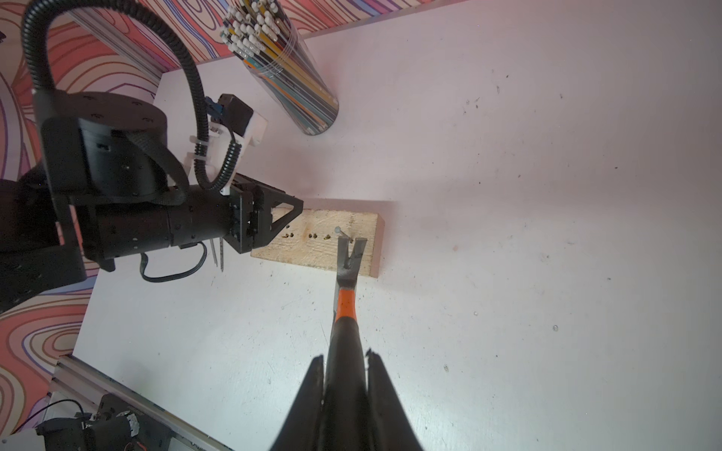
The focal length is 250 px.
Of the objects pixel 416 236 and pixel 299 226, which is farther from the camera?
pixel 299 226

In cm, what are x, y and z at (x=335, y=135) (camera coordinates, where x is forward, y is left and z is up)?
(44.4, 2.3, 14.8)

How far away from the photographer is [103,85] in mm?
623

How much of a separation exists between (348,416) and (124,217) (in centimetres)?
24.6

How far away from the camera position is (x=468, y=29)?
397 millimetres

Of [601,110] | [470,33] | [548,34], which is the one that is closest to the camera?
[601,110]

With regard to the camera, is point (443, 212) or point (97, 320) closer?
point (443, 212)

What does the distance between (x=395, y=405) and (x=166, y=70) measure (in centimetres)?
95.5

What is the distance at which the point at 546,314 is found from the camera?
281 mm

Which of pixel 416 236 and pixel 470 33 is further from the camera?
pixel 470 33

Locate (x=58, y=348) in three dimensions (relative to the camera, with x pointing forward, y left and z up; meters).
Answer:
(0.582, 0.670, -0.265)

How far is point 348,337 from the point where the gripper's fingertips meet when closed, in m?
0.011

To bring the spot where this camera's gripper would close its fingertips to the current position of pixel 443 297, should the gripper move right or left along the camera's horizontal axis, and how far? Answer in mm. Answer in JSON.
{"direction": "right", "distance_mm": 121}

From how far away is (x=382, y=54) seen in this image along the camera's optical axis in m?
0.446

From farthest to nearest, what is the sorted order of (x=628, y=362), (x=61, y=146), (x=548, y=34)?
(x=548, y=34), (x=628, y=362), (x=61, y=146)

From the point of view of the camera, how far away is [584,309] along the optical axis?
27.0cm

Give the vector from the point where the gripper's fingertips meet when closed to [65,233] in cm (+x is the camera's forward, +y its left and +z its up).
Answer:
(8.8, 20.6, 4.5)

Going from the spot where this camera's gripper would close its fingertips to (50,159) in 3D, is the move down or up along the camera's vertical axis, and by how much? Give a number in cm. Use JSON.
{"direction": "up", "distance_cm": 9.1}

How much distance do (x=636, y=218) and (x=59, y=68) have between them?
103.6cm

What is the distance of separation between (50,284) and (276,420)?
30.9 cm

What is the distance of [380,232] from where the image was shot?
35.8 cm

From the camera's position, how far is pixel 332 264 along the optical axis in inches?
13.64

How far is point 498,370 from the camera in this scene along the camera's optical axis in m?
0.285

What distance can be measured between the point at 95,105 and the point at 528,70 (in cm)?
47.9

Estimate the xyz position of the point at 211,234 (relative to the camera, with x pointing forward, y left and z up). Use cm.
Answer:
(26.9, 14.6, -0.9)

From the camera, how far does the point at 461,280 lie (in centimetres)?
31.9

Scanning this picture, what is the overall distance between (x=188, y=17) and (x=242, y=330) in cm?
63.7
